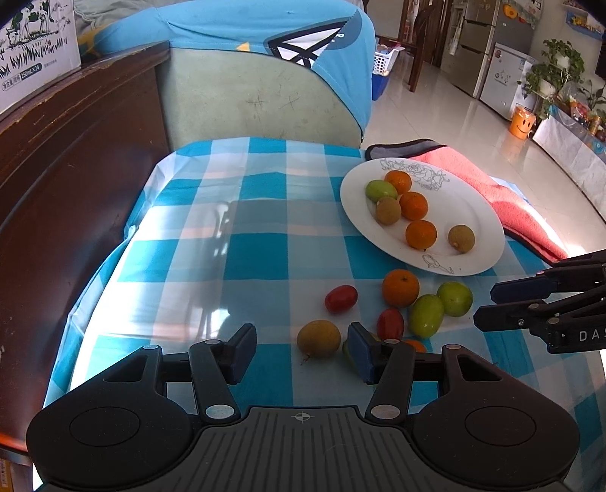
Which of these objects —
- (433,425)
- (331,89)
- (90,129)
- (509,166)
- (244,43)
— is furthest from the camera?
(509,166)

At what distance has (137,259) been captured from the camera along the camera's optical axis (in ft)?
0.815

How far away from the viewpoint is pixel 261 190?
32.4 cm

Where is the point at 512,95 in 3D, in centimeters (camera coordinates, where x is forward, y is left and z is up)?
(171.7, -190.7, 151.3)

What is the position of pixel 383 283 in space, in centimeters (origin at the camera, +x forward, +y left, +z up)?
(21.9, -6.4, -1.8)

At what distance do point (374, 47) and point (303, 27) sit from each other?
107mm

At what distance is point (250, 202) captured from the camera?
307mm

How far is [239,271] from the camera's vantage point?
9.55 inches

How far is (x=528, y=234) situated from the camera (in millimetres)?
287

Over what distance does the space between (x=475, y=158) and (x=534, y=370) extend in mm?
1377

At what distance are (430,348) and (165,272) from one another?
9.40 inches

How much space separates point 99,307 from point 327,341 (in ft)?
0.673

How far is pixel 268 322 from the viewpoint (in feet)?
0.696

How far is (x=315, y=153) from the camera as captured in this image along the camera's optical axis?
1.284ft

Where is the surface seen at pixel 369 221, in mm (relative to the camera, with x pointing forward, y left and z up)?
(281, -66, 40)

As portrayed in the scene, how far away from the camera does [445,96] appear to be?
79.37 inches

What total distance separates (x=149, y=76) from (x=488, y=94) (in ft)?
10.206

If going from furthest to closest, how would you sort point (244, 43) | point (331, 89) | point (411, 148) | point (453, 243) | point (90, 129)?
point (411, 148) > point (331, 89) > point (244, 43) > point (453, 243) > point (90, 129)

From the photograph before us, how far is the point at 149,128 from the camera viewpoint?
306 millimetres

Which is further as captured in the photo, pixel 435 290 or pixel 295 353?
pixel 435 290

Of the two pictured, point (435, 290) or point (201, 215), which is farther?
point (201, 215)

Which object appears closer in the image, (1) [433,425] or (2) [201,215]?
(1) [433,425]

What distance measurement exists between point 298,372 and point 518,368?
0.652 ft
